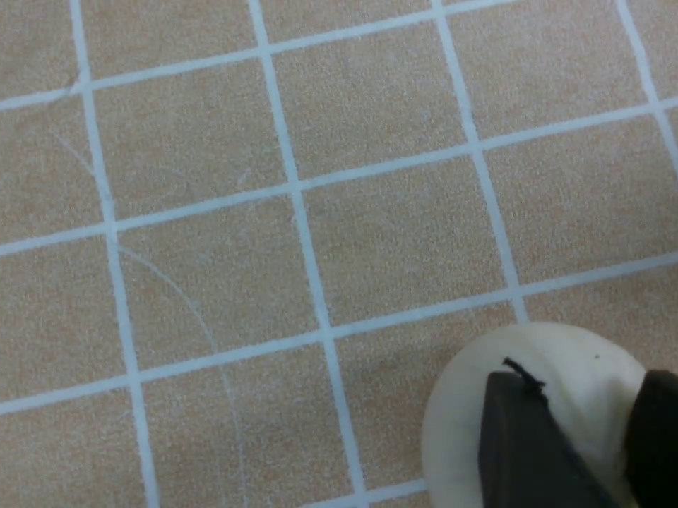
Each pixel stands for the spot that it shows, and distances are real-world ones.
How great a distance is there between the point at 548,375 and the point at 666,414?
2.0cm

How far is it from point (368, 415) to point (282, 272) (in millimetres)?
41

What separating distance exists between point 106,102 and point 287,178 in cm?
5.3

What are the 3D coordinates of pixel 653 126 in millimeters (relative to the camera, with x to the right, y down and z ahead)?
(82, -33, 168)

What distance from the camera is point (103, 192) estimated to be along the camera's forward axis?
166 mm

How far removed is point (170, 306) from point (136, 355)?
1.4 centimetres

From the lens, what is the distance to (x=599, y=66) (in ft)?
0.563

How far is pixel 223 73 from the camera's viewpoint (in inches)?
6.80

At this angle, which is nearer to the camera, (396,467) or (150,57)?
(396,467)

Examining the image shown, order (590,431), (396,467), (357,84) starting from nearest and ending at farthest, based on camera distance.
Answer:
(590,431) → (396,467) → (357,84)

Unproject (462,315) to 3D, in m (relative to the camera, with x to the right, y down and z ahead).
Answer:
(0.031, 0.015, 0.158)

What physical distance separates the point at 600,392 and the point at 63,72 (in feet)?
0.504

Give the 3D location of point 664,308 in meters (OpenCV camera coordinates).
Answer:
(0.080, 0.013, 0.158)

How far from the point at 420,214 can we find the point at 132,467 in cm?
9.4

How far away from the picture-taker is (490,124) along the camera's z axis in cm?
16.9

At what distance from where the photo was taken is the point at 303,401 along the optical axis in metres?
0.154

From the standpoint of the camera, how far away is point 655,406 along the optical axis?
0.105 m

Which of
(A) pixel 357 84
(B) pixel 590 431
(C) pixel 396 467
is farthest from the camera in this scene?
(A) pixel 357 84

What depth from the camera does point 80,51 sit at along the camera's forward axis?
17.5 cm

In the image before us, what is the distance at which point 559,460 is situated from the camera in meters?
0.089

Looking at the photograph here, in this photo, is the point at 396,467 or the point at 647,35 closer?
the point at 396,467

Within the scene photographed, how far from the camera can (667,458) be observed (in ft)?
0.331

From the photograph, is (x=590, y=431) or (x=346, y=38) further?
(x=346, y=38)
